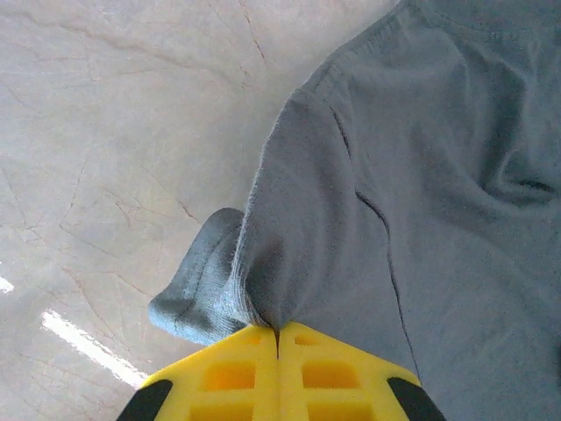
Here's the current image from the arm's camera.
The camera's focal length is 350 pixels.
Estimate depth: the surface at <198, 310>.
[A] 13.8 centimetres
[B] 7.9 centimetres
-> A
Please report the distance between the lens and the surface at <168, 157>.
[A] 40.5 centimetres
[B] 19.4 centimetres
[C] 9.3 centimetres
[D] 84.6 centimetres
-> B
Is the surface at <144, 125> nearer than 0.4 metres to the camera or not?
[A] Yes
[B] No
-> A
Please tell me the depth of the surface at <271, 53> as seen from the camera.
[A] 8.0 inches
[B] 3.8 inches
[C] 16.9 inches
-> A
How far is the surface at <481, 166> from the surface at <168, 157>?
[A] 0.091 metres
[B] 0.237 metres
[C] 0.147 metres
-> B
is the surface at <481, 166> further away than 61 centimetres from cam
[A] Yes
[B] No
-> B
